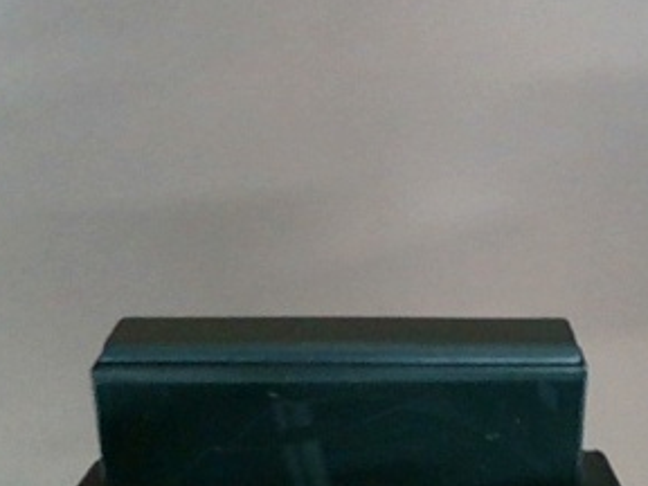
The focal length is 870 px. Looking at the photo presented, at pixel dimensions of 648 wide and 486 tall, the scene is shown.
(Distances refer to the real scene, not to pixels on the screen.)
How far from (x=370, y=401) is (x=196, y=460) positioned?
2.7cm

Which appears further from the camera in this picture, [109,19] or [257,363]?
[109,19]

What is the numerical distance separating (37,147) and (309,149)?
81 millimetres

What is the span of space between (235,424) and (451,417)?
0.100 feet

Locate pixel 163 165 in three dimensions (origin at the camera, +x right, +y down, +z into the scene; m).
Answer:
(-0.048, -0.024, 0.267)

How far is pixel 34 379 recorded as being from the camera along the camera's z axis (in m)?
0.303

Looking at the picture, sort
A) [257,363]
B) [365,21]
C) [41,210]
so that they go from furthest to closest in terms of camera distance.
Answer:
[41,210]
[365,21]
[257,363]

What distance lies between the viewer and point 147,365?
12.6 cm

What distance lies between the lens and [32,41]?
0.832 feet

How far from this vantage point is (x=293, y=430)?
12.7 cm

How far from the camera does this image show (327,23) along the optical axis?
0.244 meters

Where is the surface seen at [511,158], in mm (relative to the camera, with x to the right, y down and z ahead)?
(57, -25, 257)

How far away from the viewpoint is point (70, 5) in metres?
0.248

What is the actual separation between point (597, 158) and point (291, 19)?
0.327 ft

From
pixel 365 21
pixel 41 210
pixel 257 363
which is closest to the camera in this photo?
pixel 257 363

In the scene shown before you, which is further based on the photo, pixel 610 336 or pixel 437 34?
pixel 610 336

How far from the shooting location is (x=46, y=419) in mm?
309

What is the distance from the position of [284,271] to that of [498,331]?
0.155 meters

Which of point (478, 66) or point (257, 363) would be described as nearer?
point (257, 363)

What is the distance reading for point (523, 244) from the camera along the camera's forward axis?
0.269 metres

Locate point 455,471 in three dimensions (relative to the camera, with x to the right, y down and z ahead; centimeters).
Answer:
(1.9, 3.3, 12.7)

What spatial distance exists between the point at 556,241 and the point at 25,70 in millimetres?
167

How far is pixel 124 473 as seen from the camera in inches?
5.19
